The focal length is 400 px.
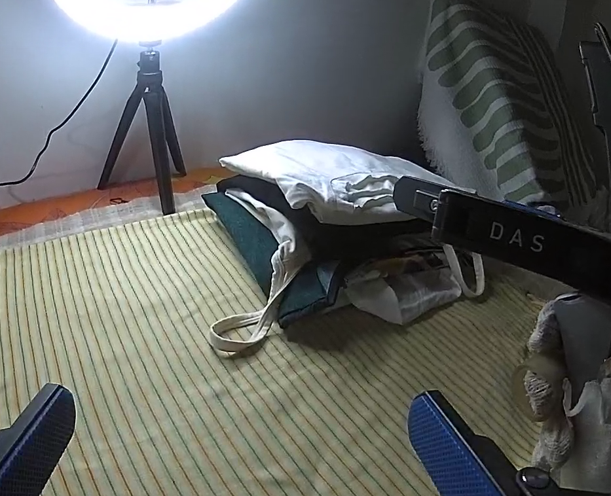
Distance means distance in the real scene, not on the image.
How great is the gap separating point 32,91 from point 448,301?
543mm

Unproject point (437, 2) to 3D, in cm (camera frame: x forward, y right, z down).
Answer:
(65.6, 28.2, -48.1)

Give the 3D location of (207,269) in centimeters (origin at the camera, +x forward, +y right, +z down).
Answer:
(38.8, -9.7, 2.1)

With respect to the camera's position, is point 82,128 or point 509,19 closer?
point 82,128

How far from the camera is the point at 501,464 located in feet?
0.24

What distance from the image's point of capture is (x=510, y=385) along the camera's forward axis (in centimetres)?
32.9

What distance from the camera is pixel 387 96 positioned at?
2.484 feet

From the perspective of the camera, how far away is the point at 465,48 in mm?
659

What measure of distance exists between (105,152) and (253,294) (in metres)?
0.30

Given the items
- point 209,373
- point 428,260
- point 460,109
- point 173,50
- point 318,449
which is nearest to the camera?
point 318,449

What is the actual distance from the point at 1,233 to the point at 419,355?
48.2cm

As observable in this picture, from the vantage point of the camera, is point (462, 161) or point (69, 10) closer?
point (69, 10)

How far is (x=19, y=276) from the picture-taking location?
0.33 meters

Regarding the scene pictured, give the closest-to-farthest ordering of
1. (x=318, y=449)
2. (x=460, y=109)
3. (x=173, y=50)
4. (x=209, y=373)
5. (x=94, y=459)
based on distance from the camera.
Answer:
(x=94, y=459)
(x=318, y=449)
(x=209, y=373)
(x=173, y=50)
(x=460, y=109)

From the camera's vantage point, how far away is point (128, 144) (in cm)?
49.7

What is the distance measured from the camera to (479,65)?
2.137 feet

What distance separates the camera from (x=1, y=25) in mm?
310

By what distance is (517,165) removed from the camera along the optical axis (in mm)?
646

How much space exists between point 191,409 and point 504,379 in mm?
282

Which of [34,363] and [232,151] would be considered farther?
[232,151]

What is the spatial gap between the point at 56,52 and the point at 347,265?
1.362ft

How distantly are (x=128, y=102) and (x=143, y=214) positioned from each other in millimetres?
148

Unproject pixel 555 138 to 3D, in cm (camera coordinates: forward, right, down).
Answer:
(77.2, 58.6, -25.2)
